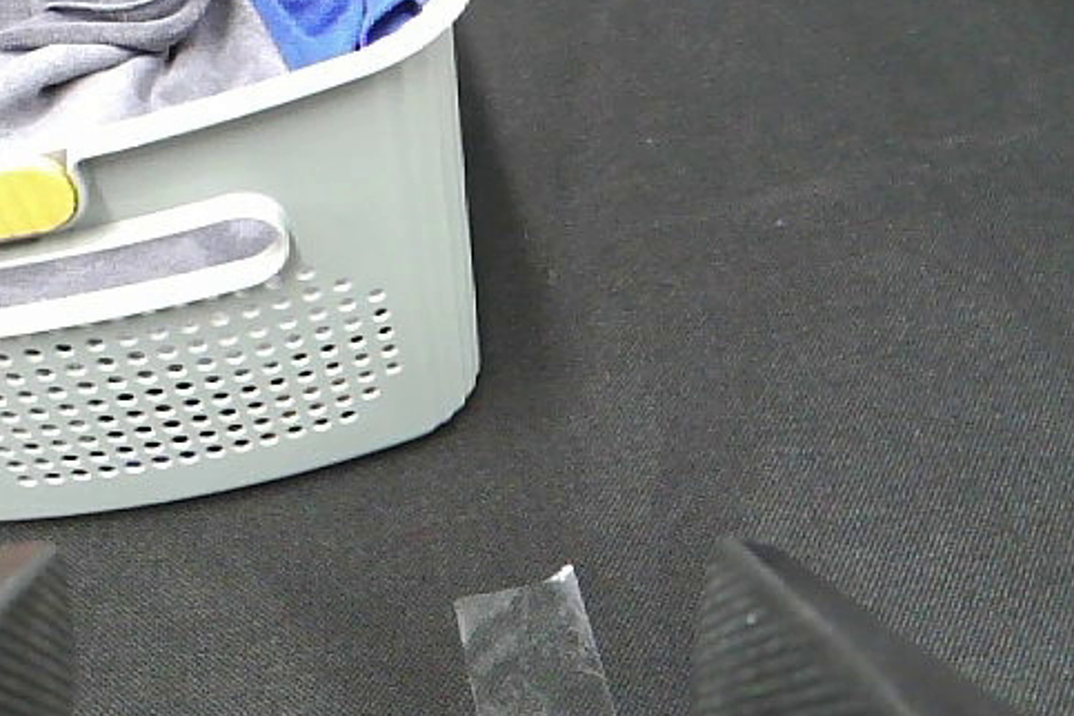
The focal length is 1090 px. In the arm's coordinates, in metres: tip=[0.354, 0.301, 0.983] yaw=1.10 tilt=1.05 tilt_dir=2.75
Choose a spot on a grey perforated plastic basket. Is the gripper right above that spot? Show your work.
Grey perforated plastic basket: at (187, 403)
Spot straight below the gripper: below the image
Gap right in the image ≈ -0.091 m
Gap up in the image ≈ 0.172 m
Image right, in the arm's axes = (cos(yaw), sin(yaw)) = (cos(1.10), sin(1.10)) = (0.454, 0.891)
Image up, in the arm's axes = (-sin(yaw), cos(yaw)) = (-0.891, 0.454)
Move = gap right × image right + gap up × image up = -0.091 × (0.454, 0.891) + 0.172 × (-0.891, 0.454) = (-0.195, -0.003) m
New position = tip + move = (0.354, 0.301) + (-0.195, -0.003) = (0.159, 0.298) m
Distance to move = √((-0.195)² + (-0.003)²) = 0.195 m
Lined up (within 0.02 m)? 0.195 ≥ 0.02, so no
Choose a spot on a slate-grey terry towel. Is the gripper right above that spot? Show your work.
Slate-grey terry towel: at (43, 36)
Spot straight below the gripper: below the image
Gap right in the image ≈ -0.167 m
Gap up in the image ≈ 0.355 m
Image right, in the arm's axes = (cos(yaw), sin(yaw)) = (cos(1.10), sin(1.10)) = (0.454, 0.891)
Image up, in the arm's axes = (-sin(yaw), cos(yaw)) = (-0.891, 0.454)
Move = gap right × image right + gap up × image up = -0.167 × (0.454, 0.891) + 0.355 × (-0.891, 0.454) = (-0.392, 0.012) m
New position = tip + move = (0.354, 0.301) + (-0.392, 0.012) = (-0.038, 0.313) m
Distance to move = √((-0.392)² + 0.012²) = 0.392 m
Lined up (within 0.02 m)? 0.392 ≥ 0.02, so no
